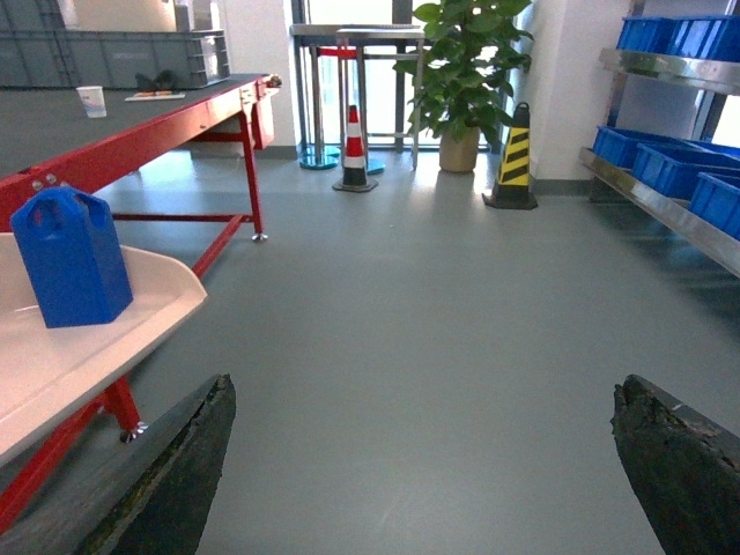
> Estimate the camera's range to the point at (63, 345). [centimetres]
29.8
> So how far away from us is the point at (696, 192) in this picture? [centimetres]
202.7
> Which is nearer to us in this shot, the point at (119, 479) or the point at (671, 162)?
point at (119, 479)
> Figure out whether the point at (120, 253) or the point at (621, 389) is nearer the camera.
point at (621, 389)
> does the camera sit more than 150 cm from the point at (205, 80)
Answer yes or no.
yes
